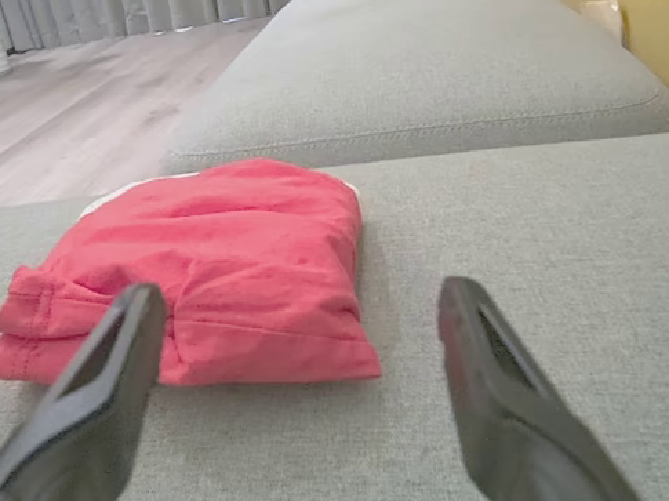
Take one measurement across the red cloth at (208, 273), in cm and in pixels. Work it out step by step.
True size ≈ 13.8 cm
Edge pixels: (12, 280), (353, 268)
Size in pixels = sqrt((353 - 12)^2 + (280 - 268)^2) = 341 px
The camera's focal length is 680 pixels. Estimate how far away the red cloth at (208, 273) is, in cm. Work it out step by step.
Depth = focal length * true size / size in pixels = 680 * 13.8 / 341 = 27.5 cm
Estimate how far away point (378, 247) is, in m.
0.359
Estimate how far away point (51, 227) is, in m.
0.477
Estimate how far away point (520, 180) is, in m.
0.416
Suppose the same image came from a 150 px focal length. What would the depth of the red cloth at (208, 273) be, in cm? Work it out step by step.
Depth = focal length * true size / size in pixels = 150 * 13.8 / 341 = 6.1 cm
